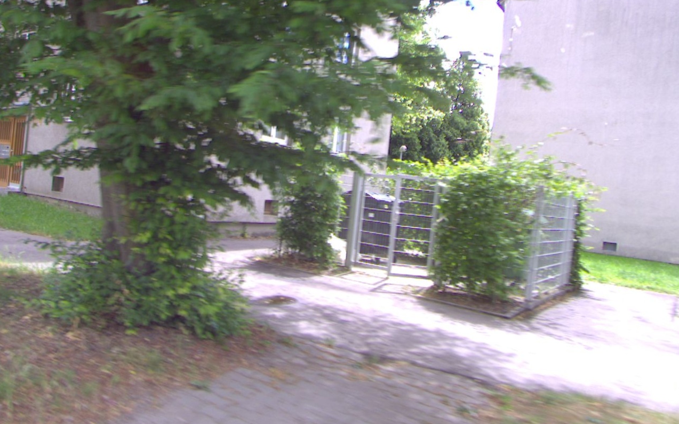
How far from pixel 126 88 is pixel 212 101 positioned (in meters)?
0.62

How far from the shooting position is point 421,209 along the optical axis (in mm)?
13406

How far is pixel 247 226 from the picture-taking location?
12.5m

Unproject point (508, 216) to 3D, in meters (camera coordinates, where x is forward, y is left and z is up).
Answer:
(8.12, -2.52, -0.06)

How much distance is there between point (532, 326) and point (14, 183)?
14111 millimetres

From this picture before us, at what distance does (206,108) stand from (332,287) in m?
5.12

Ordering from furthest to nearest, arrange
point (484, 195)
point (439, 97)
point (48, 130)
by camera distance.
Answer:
point (48, 130) > point (484, 195) > point (439, 97)

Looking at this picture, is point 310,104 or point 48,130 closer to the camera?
point 310,104

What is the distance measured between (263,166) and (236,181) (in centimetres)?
59

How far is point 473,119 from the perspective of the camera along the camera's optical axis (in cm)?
6303

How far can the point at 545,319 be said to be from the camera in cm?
740

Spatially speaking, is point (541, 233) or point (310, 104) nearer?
point (310, 104)

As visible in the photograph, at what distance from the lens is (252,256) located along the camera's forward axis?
969 centimetres

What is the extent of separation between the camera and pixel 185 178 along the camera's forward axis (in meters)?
4.13

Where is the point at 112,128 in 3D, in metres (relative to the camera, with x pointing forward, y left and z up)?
(3.82, 1.70, 0.60)

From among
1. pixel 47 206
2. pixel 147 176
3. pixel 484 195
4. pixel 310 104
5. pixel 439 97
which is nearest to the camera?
pixel 310 104

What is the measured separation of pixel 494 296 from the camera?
7.65 m

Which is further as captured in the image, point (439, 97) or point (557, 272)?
point (557, 272)

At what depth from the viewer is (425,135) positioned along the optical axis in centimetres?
5704

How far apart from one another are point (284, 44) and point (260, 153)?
5.44 ft

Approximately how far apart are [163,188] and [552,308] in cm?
670

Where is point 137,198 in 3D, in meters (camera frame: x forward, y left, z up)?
(3.98, 1.57, 0.10)

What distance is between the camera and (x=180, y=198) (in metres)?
4.06
